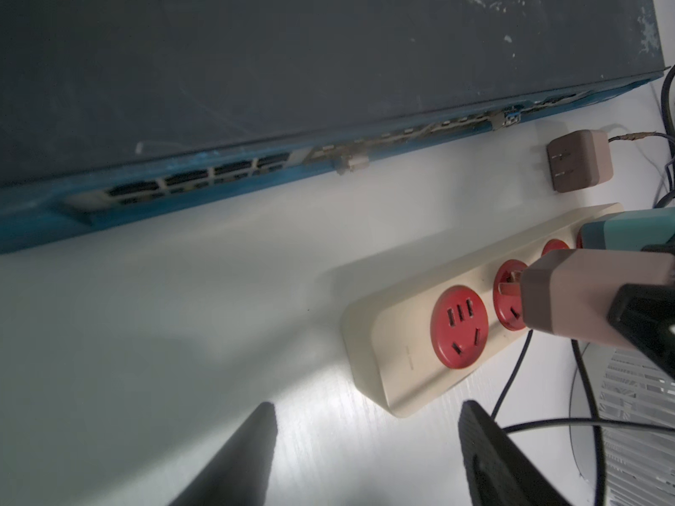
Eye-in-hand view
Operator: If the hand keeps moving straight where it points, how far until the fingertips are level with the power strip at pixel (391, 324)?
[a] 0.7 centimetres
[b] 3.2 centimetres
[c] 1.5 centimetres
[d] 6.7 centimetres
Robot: [b]
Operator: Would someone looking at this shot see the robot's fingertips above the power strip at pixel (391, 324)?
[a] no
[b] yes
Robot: [a]
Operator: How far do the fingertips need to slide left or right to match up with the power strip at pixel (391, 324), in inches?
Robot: 0.4 inches right
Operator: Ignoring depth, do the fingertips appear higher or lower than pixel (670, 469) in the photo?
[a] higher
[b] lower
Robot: [a]
